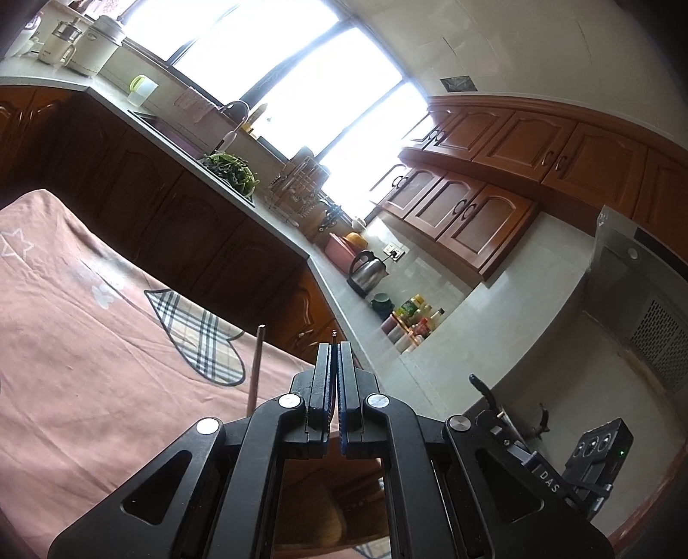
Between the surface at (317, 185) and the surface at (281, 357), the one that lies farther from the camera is the surface at (317, 185).
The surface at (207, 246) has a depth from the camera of 1.116 meters.
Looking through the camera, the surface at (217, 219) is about 1.070 meters away.
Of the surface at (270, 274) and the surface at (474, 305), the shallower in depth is the surface at (474, 305).
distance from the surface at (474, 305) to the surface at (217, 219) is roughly 1.122 meters
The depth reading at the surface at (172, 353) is 0.296 meters.
